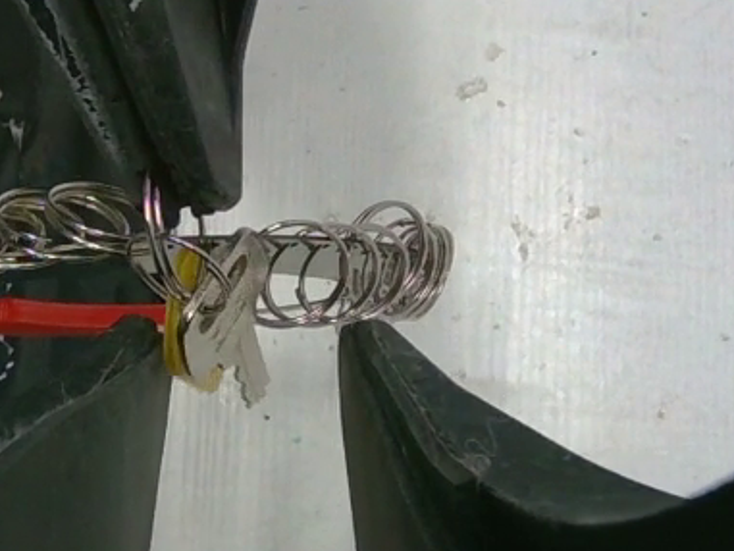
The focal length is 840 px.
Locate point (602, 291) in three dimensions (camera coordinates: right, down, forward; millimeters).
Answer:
(80, 5, 303)

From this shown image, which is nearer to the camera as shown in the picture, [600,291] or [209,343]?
[209,343]

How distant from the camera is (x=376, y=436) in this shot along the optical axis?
0.104 metres

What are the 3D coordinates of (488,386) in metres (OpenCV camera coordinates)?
(0.041, 0.038, 0.298)

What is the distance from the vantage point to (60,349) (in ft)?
0.995

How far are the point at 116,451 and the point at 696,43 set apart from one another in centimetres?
28.7

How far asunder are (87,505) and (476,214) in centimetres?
23.9

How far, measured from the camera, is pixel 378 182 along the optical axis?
1.023 feet

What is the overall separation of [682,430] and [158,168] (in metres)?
0.228

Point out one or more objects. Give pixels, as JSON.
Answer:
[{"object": "keyring", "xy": [324, 266]}]

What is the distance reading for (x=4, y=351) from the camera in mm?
303

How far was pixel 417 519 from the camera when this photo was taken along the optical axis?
0.080 m

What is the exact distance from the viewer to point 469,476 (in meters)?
0.080

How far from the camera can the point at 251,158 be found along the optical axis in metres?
0.315

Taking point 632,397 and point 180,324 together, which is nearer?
point 180,324

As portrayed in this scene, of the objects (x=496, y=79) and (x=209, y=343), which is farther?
(x=496, y=79)

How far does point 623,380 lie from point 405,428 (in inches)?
8.65

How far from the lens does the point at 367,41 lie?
322mm
